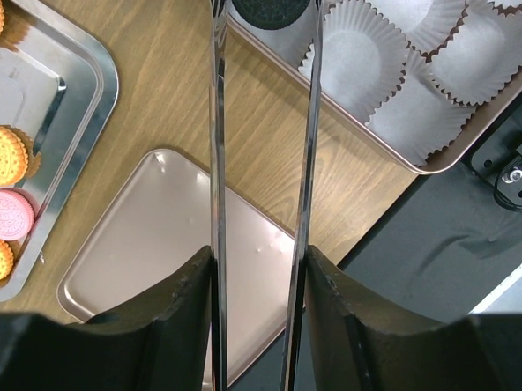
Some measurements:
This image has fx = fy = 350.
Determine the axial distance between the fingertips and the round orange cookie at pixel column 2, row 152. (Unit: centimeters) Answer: 12.8 cm
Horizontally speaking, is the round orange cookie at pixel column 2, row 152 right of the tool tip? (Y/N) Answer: N
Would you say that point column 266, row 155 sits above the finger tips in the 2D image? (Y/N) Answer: Y
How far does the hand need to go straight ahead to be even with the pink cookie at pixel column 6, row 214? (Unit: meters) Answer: 0.103 m
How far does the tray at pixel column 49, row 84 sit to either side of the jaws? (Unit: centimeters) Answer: left 16.5 cm
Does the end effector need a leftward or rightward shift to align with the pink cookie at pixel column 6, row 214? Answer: left
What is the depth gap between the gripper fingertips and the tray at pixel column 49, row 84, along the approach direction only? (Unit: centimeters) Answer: 16.7 cm
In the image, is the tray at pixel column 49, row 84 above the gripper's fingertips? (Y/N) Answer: Y
